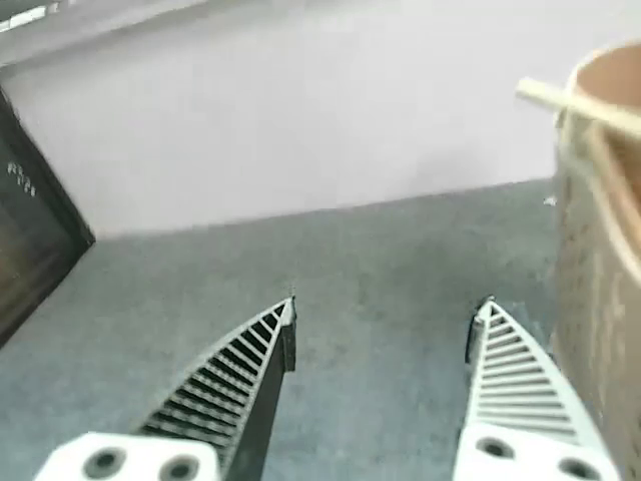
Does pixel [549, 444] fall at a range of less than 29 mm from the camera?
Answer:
No.
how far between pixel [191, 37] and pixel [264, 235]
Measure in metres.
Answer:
My estimate is 0.225 m.
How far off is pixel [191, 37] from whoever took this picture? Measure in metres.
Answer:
The camera is 0.449 m from pixel [191, 37].
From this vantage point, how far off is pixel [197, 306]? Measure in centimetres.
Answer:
45.5 cm or so.
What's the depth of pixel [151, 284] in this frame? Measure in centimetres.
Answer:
51.3 cm or so.
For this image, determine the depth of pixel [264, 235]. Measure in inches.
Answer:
Roughly 21.3 in from the viewpoint.
